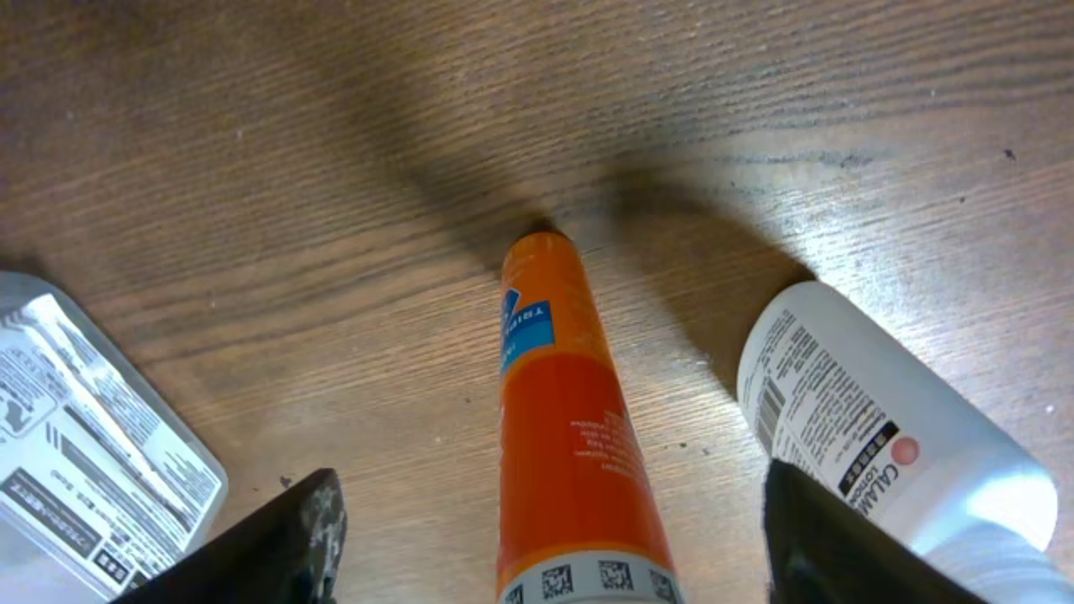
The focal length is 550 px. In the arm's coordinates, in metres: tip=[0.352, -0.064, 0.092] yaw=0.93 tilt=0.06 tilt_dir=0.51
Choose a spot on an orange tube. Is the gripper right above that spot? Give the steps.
Orange tube: at (583, 544)
Going straight down, the gripper lands at: (518, 270)
Gap right in the picture ≈ 0.006 m
Gap up in the picture ≈ 0.012 m (measured parallel to the ground, though from here the point appears below the landing spot)
Picture right, in the arm's axes = (cos(yaw), sin(yaw)) = (cos(0.93), sin(0.93)) = (0.598, 0.802)
Picture up, in the arm's axes = (-sin(yaw), cos(yaw)) = (-0.802, 0.598)
Move = gap right · picture right + gap up · picture up = 0.006 · (0.598, 0.802) + 0.012 · (-0.802, 0.598) = (-0.006, 0.012) m
Goal = tip + move = (0.352, -0.064) + (-0.006, 0.012) = (0.346, -0.052) m
Distance to move = √((-0.006)² + 0.012²) = 0.013 m
Lined up (within 0.02 m)? 0.013 < 0.02, so yes
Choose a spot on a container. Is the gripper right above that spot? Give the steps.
Container: at (856, 413)
Going straight down, the gripper lands at: (518, 270)
Gap right in the picture ≈ 0.087 m
Gap up in the picture ≈ -0.016 m
Picture right, in the arm's axes = (cos(yaw), sin(yaw)) = (cos(0.93), sin(0.93)) = (0.598, 0.802)
Picture up, in the arm's axes = (-sin(yaw), cos(yaw)) = (-0.802, 0.598)
Move = gap right · picture right + gap up · picture up = 0.087 · (0.598, 0.802) + (-0.016) · (-0.802, 0.598) = (0.065, 0.060) m
Goal = tip + move = (0.352, -0.064) + (0.065, 0.060) = (0.417, -0.004) m
Distance to move = √(0.065² + 0.060²) = 0.088 m
Lined up (within 0.02 m)? 0.088 ≥ 0.02, so no
